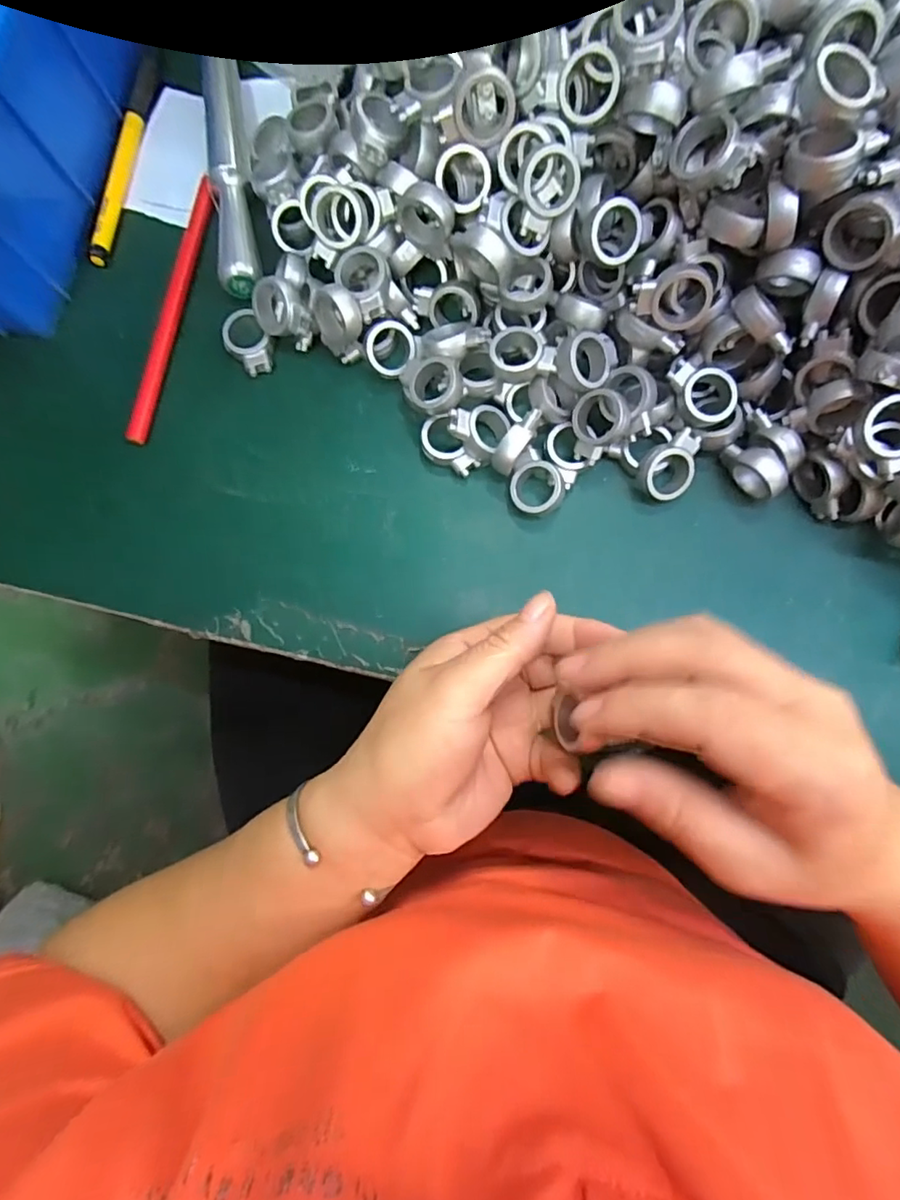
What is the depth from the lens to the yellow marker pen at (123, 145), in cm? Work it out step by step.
Edge pixels: (155, 49), (94, 265)
Real span across the view: about 12.6 cm
Span in the image = sqrt((155 - 94)^2 + (265 - 49)^2) = 224 px
Focal length: about 560 px
Depth = focal length * real span / span in the image = 560 * 12.6 / 224 = 31.5 cm
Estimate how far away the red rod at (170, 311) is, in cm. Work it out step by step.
Edge pixels: (209, 180), (134, 445)
Real span across the view: about 14.7 cm
Span in the image = sqrt((209 - 134)^2 + (445 - 180)^2) = 275 px
Depth = focal length * real span / span in the image = 560 * 14.7 / 275 = 29.9 cm
